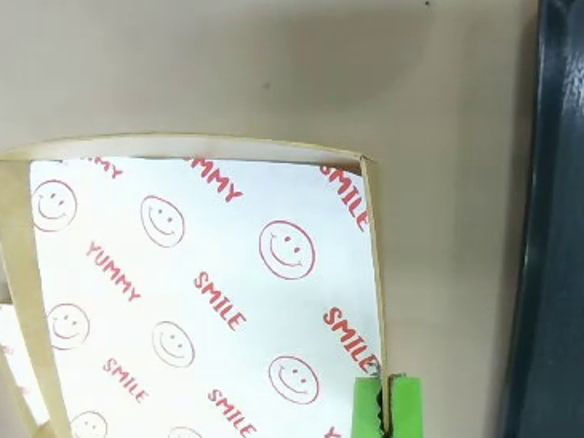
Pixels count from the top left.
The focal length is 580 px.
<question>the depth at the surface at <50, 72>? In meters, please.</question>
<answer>0.363</answer>
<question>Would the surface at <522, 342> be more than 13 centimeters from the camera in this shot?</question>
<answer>yes</answer>
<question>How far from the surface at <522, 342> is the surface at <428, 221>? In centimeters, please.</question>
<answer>9.6</answer>
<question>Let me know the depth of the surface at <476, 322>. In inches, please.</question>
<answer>13.8</answer>
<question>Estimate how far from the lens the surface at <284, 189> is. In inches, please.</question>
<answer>6.0</answer>
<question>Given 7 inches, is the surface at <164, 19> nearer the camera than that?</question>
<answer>no</answer>
